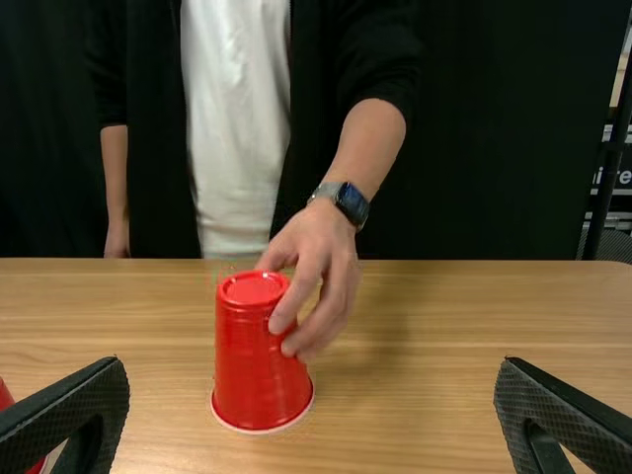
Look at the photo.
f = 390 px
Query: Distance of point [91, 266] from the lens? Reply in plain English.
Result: Point [91, 266] sits 65.1 centimeters from the camera.
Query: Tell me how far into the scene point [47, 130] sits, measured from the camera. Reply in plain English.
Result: Along the camera's viewing axis, point [47, 130] is 75.3 centimeters out.
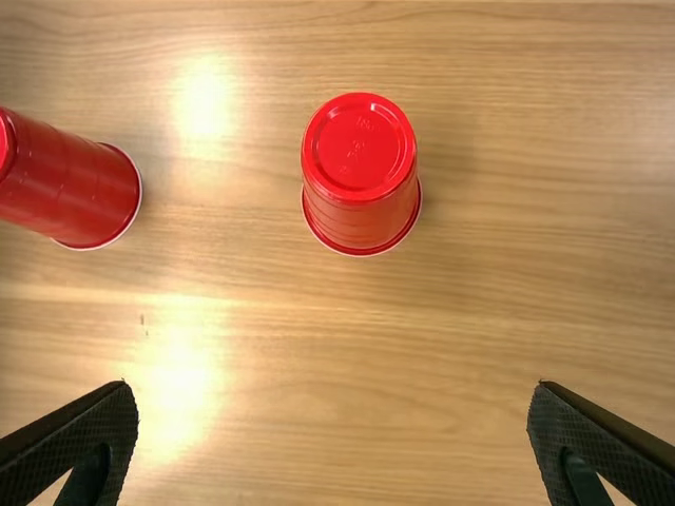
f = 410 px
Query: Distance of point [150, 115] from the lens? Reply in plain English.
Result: Point [150, 115] sits 35.7 centimeters from the camera.
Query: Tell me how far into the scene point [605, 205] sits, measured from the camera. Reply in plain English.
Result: Along the camera's viewing axis, point [605, 205] is 31.7 centimeters out.
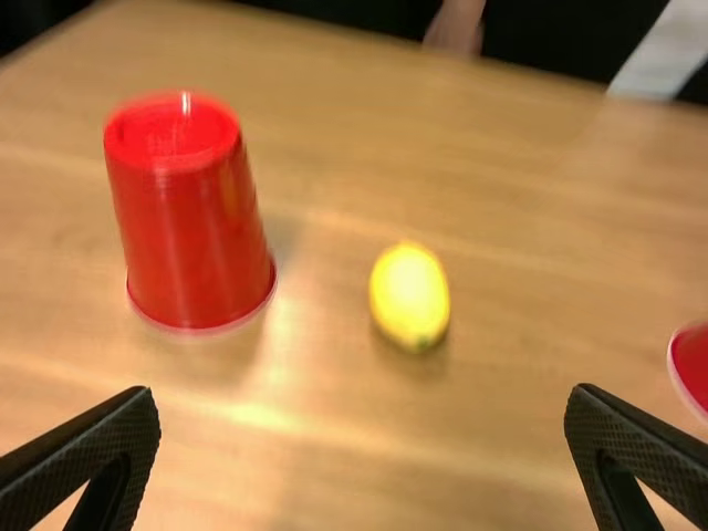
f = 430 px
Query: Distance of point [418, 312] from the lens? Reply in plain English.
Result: Point [418, 312] sits 24.6 centimeters from the camera.
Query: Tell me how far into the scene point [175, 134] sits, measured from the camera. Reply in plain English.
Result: Along the camera's viewing axis, point [175, 134] is 20.1 centimeters out.
